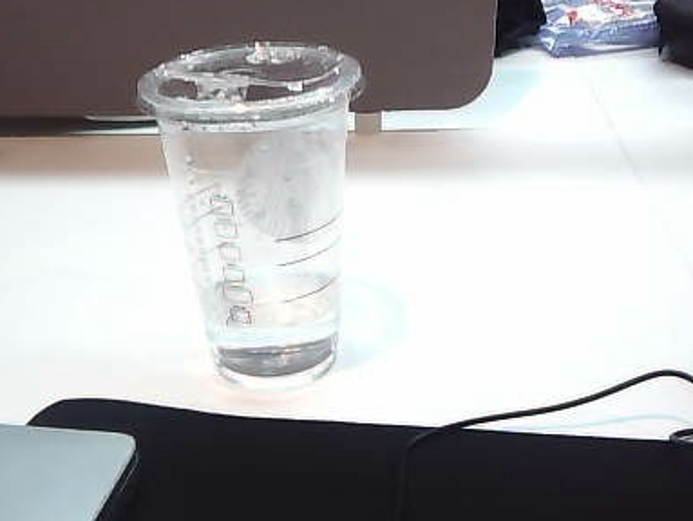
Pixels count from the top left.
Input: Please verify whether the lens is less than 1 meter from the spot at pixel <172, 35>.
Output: yes
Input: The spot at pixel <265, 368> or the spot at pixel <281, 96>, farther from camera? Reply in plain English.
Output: Of the spot at pixel <265, 368> and the spot at pixel <281, 96>, the one with the larger depth is the spot at pixel <265, 368>.
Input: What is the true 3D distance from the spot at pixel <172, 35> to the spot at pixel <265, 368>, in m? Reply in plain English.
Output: Measured in 3D, the distance from the spot at pixel <172, 35> to the spot at pixel <265, 368> is 0.387 meters.
